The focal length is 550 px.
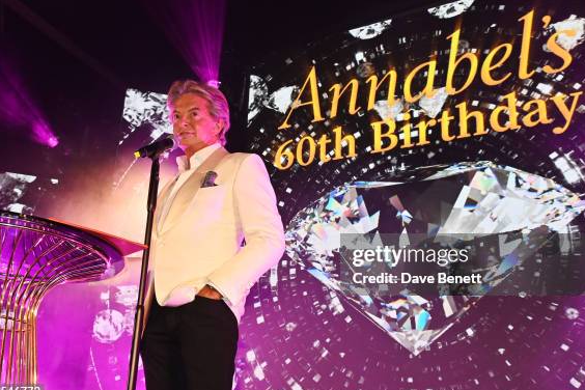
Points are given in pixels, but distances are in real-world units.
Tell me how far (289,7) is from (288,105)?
0.61 m

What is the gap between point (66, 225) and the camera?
1105mm

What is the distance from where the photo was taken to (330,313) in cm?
274

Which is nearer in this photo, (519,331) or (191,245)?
(191,245)

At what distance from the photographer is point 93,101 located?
134 inches

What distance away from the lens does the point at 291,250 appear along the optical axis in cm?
293

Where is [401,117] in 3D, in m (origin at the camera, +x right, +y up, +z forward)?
(0.56, 0.40, 2.82)

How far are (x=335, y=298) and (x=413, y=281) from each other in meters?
0.41

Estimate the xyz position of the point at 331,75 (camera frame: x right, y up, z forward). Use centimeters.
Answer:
(22, 68, 309)

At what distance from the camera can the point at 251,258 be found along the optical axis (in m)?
1.38

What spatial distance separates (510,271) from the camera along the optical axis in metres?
2.37

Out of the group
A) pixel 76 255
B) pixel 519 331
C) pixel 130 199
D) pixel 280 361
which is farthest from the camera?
pixel 130 199

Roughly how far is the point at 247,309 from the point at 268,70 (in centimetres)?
144

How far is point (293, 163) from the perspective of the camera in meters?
3.10

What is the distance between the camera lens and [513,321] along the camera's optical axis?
232cm

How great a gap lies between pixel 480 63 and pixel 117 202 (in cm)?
221

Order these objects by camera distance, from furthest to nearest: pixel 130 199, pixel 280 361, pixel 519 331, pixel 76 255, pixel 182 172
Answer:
pixel 130 199 > pixel 280 361 > pixel 519 331 > pixel 182 172 > pixel 76 255

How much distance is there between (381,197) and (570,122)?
2.96 feet

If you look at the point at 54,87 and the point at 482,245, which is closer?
the point at 482,245

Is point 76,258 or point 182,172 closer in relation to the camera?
point 76,258

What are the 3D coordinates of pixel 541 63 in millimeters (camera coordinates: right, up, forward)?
(1139, 599, 2521)

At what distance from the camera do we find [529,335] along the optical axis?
2.27 m

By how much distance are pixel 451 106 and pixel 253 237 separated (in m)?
1.64
